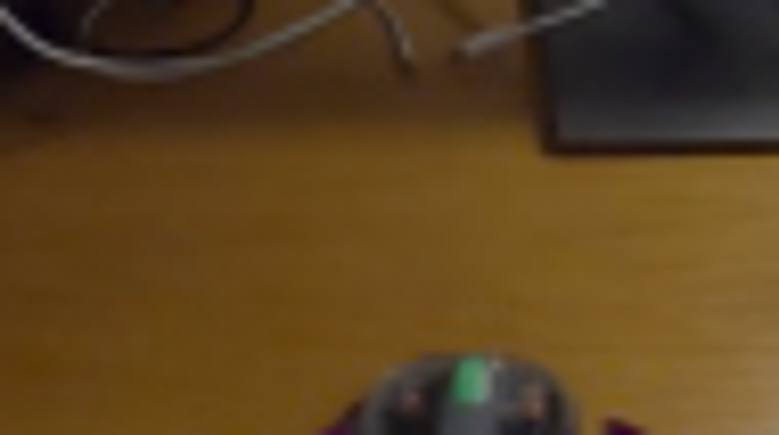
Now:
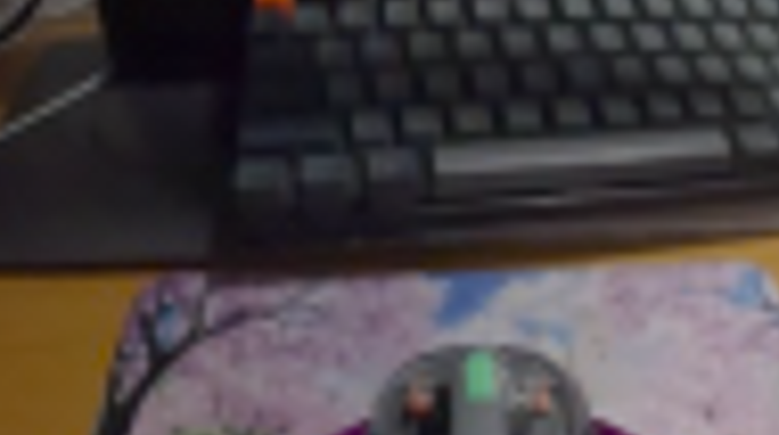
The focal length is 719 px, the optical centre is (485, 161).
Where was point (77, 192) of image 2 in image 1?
[706, 78]
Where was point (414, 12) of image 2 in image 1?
out of view
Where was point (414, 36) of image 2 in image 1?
out of view
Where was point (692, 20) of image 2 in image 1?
out of view
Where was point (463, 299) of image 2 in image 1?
out of view
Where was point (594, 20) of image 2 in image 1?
out of view
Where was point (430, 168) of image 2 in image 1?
out of view
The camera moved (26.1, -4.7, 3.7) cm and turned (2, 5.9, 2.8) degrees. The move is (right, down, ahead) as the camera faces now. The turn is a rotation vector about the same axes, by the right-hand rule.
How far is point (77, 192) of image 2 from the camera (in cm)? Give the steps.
In image 1: (706, 78)
Lens distortion: too large to triangulate
Depth ~ 30.0 cm
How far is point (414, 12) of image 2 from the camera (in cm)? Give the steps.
In image 1: out of view, so can't triangulate
Depth ~ 30.9 cm
